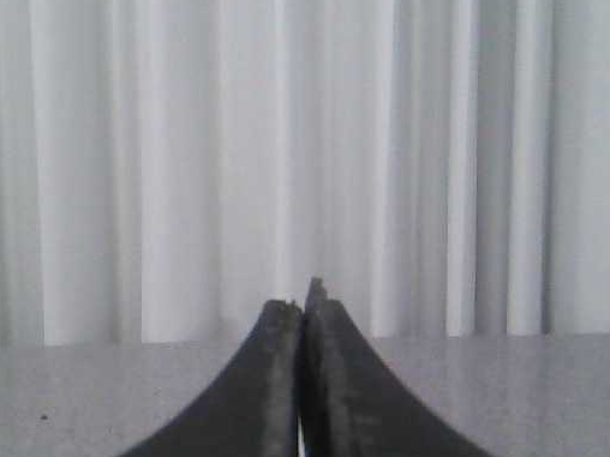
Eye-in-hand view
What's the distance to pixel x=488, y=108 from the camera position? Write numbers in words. Thirty-one inches
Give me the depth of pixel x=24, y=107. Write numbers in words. Thirty inches
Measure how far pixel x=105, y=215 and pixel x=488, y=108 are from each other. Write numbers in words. Twenty-one inches
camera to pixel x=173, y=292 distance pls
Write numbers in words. Thirty-one inches
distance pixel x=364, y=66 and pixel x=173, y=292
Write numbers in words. Fifteen inches
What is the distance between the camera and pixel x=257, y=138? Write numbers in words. Thirty inches
